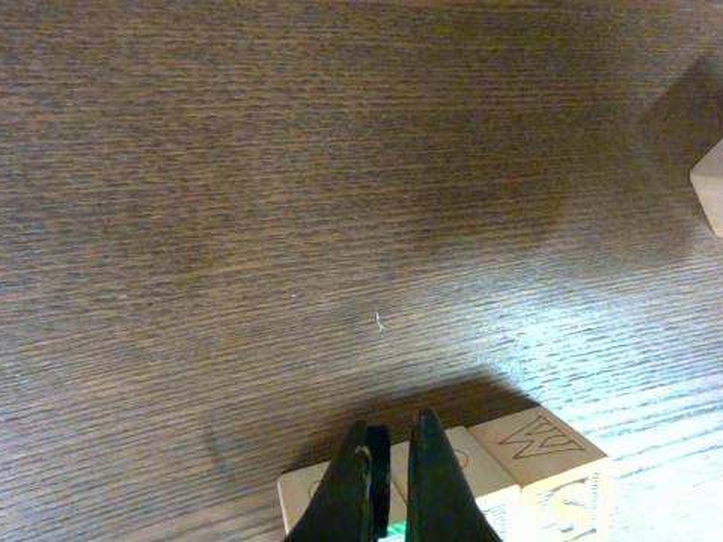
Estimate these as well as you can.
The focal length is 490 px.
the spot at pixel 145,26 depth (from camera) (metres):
0.108
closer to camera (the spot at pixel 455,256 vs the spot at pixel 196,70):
spot at pixel 196,70
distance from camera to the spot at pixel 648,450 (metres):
0.187
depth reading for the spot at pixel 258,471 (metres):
0.139
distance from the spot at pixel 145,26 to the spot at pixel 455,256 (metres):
0.096
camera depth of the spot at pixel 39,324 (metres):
0.114
